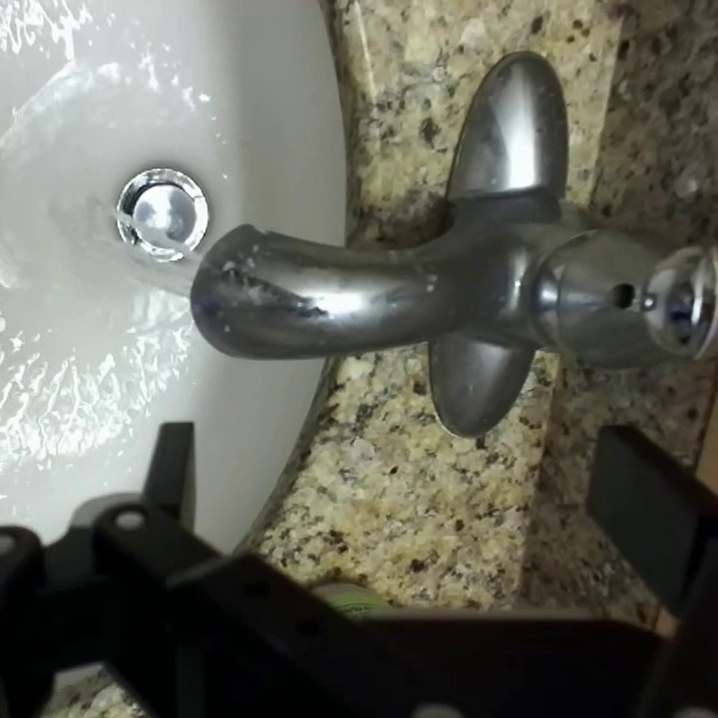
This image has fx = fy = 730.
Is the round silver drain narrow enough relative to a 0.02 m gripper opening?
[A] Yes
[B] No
B
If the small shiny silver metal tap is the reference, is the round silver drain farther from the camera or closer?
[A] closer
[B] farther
B
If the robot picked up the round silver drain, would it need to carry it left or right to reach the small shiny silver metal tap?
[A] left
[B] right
B
